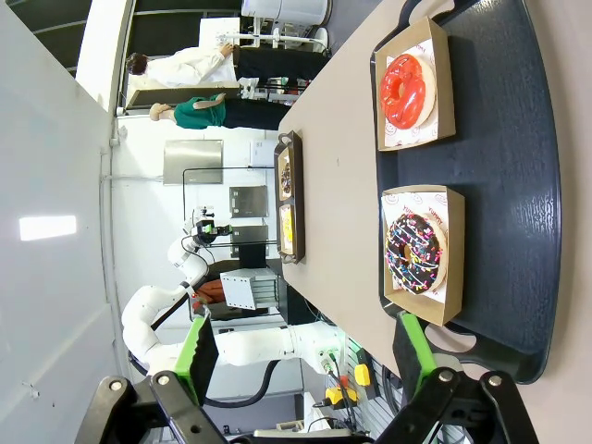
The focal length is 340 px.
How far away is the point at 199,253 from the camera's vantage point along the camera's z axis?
133.4 cm

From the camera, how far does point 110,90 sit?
11.851ft

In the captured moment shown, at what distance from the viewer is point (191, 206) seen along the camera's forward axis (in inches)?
171.56

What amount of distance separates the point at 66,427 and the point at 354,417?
2.749 metres

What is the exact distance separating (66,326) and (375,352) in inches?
123.73

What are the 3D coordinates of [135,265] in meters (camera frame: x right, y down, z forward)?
(-2.192, 0.490, 4.177)

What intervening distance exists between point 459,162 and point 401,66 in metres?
0.136

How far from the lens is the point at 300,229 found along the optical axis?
0.937m

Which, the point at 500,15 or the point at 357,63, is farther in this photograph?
the point at 357,63

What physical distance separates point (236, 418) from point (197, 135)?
414.7 centimetres

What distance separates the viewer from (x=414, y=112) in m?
0.353

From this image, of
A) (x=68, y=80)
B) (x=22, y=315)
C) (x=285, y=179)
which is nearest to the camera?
(x=285, y=179)

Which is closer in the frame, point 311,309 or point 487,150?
point 487,150

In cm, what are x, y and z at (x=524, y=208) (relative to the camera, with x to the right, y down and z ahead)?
(19.9, -1.9, 24.8)

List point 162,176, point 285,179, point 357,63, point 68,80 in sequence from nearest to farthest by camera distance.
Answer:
1. point 357,63
2. point 285,179
3. point 68,80
4. point 162,176

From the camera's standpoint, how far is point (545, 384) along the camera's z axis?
216 millimetres

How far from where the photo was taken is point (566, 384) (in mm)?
193

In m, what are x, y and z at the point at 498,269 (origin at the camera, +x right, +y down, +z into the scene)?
(0.193, 0.038, 0.282)

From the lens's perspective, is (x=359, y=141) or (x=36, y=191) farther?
(x=36, y=191)

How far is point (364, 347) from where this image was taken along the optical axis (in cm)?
58.6

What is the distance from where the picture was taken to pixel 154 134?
422.1cm

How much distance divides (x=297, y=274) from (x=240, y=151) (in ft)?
12.084

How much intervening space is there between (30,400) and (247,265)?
213.2 centimetres
